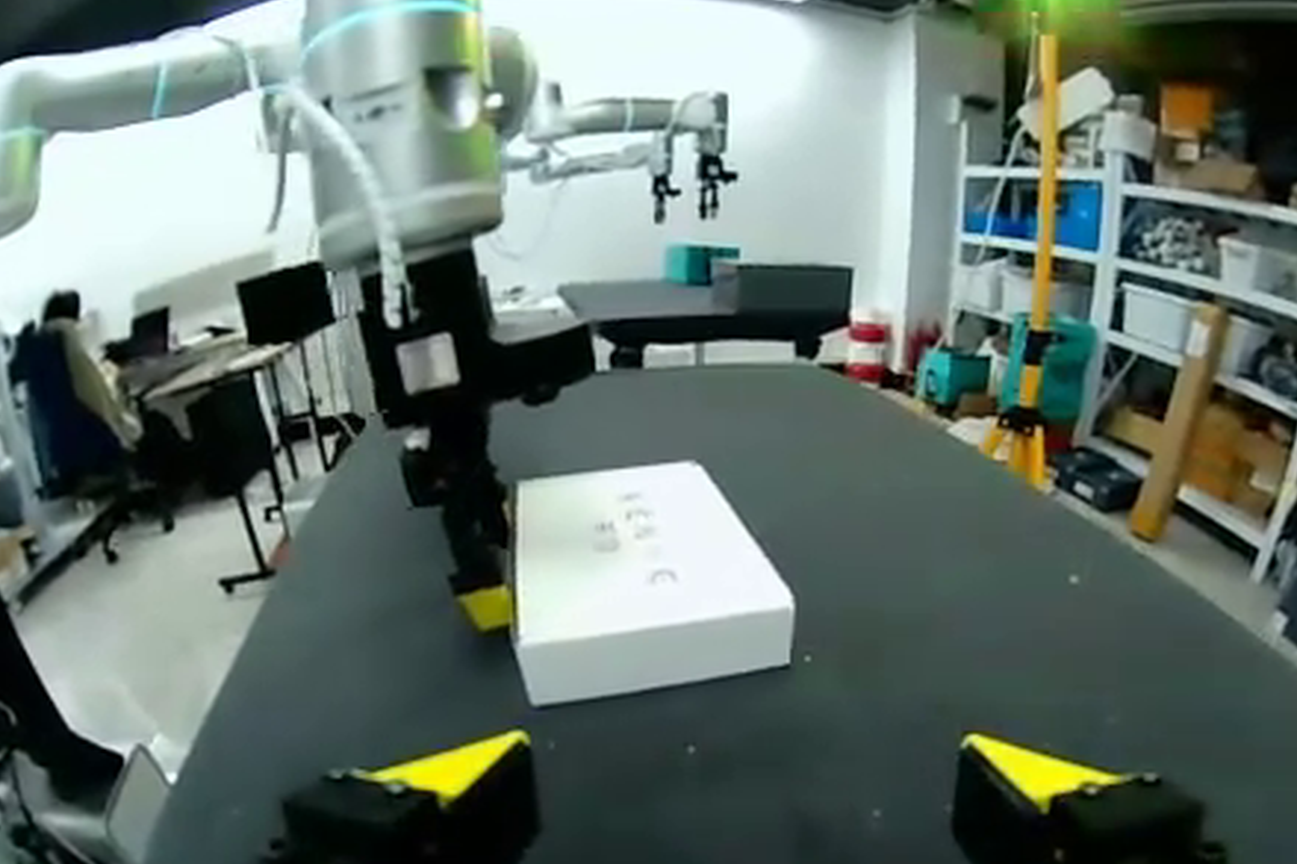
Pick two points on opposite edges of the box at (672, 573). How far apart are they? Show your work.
Real size ~ 13.9 cm
Edge pixels: (518, 596), (766, 560)
Size in the image = sqrt((766 - 518)**2 + (596 - 560)**2) = 251 px
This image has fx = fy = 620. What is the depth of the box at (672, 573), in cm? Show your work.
Depth = focal length * real size / size in the image = 620 * 13.9 / 251 = 34.3 cm
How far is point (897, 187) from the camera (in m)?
3.325
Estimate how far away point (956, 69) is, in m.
2.901
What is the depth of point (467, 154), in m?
0.228
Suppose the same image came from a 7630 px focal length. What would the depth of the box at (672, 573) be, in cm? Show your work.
Depth = focal length * real size / size in the image = 7630 * 13.9 / 251 = 422.5 cm
